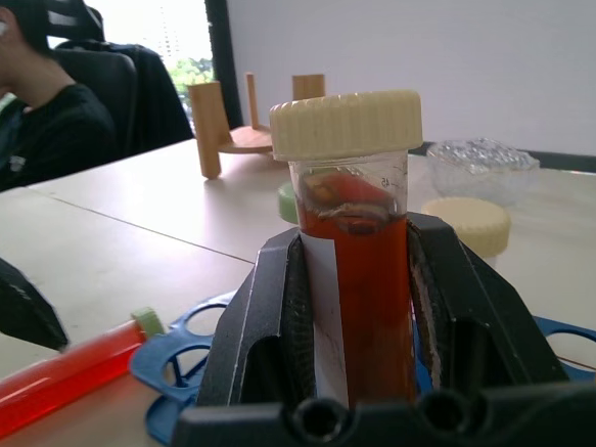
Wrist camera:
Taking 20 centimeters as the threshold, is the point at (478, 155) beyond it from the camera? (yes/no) Yes
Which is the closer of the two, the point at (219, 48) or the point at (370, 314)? The point at (370, 314)
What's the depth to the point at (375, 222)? About 8.2 centimeters
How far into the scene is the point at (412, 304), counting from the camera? About 9.2 centimeters
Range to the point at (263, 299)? About 7.3 centimeters
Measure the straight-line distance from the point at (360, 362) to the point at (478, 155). About 41.4 centimeters
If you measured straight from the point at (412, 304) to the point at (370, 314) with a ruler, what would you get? About 1.2 centimeters
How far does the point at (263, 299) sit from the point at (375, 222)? About 2.7 centimeters
